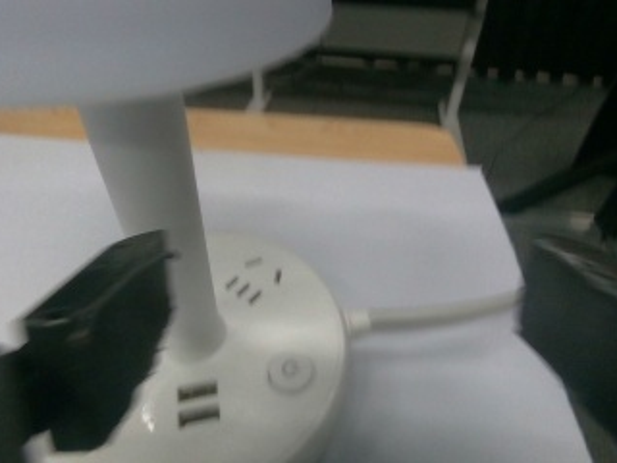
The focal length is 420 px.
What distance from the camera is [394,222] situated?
10.16 inches

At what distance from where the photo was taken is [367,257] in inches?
9.31

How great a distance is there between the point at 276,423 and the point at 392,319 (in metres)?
0.069

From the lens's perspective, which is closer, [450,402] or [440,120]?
[450,402]

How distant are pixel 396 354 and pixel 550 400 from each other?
0.217 ft

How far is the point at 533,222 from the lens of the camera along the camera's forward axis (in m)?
1.213

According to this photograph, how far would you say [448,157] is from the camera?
0.355 meters

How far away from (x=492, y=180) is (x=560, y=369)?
142.7cm

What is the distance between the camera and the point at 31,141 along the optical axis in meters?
0.311

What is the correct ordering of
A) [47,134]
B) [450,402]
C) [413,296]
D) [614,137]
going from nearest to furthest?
1. [450,402]
2. [413,296]
3. [47,134]
4. [614,137]

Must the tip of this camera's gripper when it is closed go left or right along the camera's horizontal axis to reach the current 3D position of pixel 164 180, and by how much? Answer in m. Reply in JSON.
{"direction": "left", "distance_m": 0.043}

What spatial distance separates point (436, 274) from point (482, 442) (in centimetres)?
8.7

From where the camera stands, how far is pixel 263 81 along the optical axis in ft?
5.575

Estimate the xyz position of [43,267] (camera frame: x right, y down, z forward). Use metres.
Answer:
(-0.143, 0.019, 0.222)

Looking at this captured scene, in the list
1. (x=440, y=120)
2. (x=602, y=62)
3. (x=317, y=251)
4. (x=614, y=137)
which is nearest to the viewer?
(x=317, y=251)

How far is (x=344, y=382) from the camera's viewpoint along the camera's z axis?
0.497ft

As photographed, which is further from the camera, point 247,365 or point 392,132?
point 392,132

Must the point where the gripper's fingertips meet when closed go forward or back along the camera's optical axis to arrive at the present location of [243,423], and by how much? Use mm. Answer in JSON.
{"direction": "forward", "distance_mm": 24}

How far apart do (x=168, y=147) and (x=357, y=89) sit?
1869mm

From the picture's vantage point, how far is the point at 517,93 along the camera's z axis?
1892 millimetres

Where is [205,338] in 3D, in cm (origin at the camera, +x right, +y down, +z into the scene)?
(-3.7, 3.8, 14.9)

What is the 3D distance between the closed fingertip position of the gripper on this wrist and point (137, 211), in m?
0.053

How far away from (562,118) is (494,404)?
6.254ft

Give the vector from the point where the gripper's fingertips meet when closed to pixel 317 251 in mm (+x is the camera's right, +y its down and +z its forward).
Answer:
(-2, 3, 126)

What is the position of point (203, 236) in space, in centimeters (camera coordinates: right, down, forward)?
(-3.2, 0.1, 12.7)

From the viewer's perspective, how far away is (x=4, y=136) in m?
0.316

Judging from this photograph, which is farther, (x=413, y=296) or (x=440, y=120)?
(x=440, y=120)
